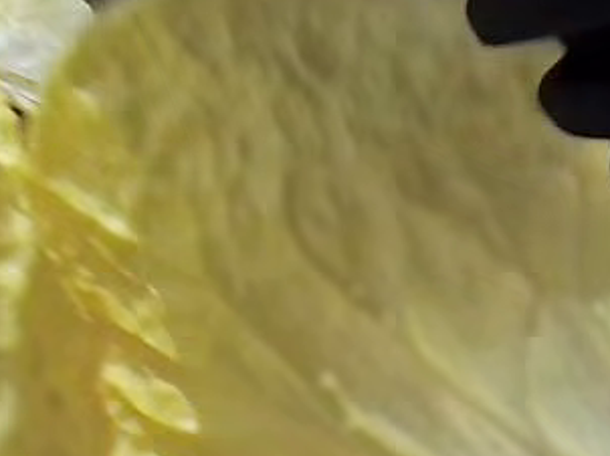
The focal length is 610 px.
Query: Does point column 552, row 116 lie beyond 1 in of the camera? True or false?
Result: true
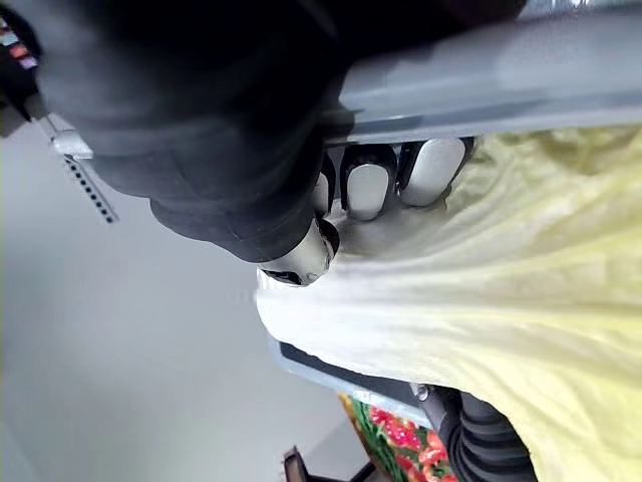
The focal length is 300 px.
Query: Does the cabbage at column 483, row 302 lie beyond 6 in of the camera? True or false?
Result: false
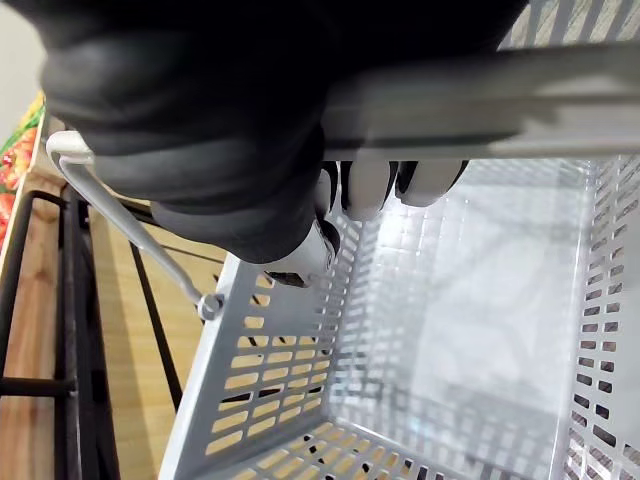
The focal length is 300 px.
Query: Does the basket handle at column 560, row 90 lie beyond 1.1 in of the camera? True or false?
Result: true
